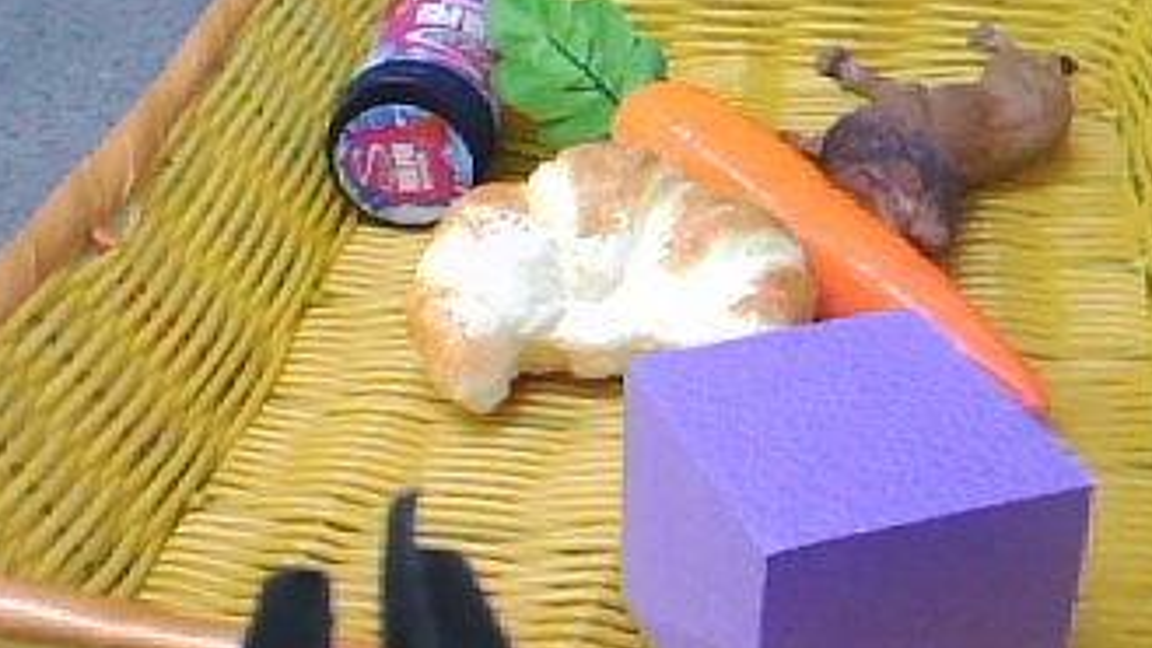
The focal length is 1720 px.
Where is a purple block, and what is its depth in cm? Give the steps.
Position in the image: (852, 523)
Endpoints: (626, 463), (1083, 550)
Size in pixels = √((1083 - 626)² + (550 - 463)²) = 465 px
Actual size ≈ 8.0 cm
Distance = focal length · actual size / size in pixels = 1720 · 8.0 / 465 = 29.6 cm
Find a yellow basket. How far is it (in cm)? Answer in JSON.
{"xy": [166, 404], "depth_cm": 40.4}
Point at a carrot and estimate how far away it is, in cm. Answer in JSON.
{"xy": [688, 124], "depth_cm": 46.5}
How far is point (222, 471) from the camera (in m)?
0.407
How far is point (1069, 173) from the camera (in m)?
0.502
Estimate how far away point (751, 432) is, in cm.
30.6
